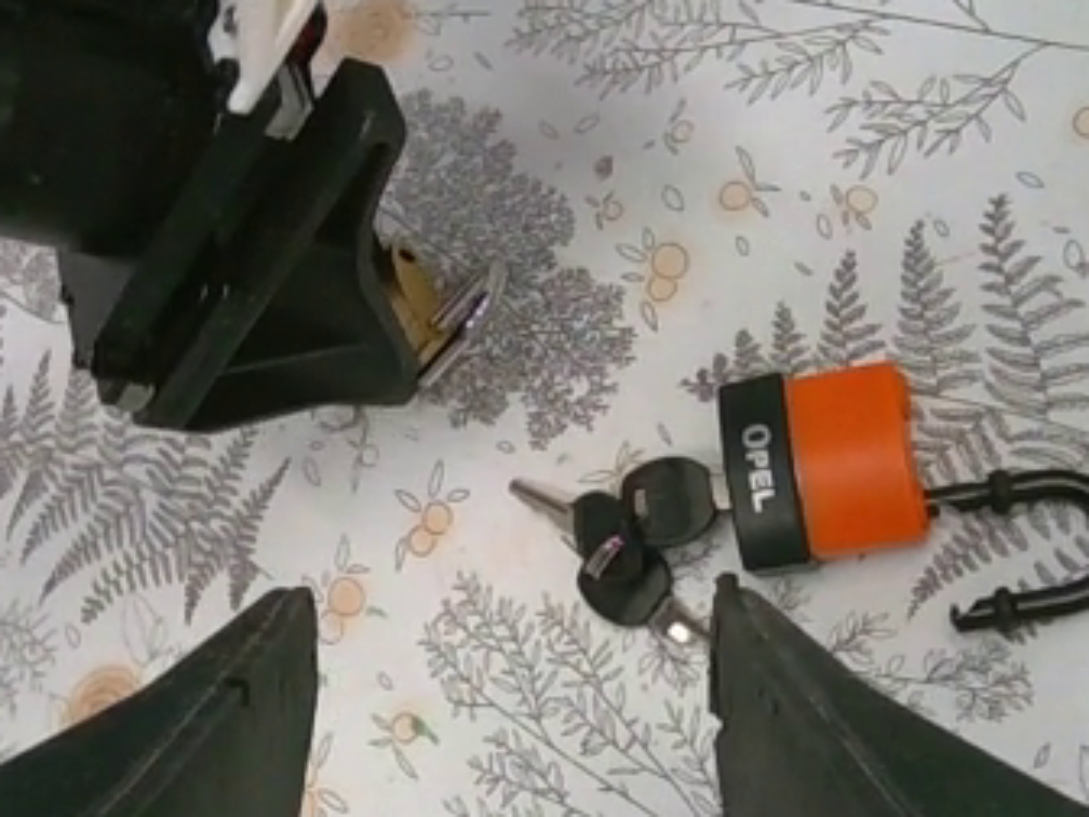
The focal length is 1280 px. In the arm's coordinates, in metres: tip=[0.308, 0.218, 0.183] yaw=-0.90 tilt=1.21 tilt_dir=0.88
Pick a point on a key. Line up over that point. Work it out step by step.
Key: pixel (675, 494)
Where the gripper would land: (869, 718)
Gap right in the picture: about -0.039 m
Gap up in the picture: about 0.054 m
Picture right, in the arm's axes = (cos(yaw), sin(yaw)) = (cos(-0.90), sin(-0.90)) = (0.622, -0.783)
Picture up, in the arm's axes = (-sin(yaw), cos(yaw)) = (0.783, 0.622)
Move = gap right * picture right + gap up * picture up = -0.039 * (0.622, -0.783) + 0.054 * (0.783, 0.622) = (0.018, 0.064) m
Target = tip + move = (0.308, 0.218) + (0.018, 0.064) = (0.326, 0.282) m
Distance to move = sqrt(0.018^2 + 0.064^2) = 0.066 m
Lined up before moving (within 0.02 m)? 0.066 >= 0.02, so no
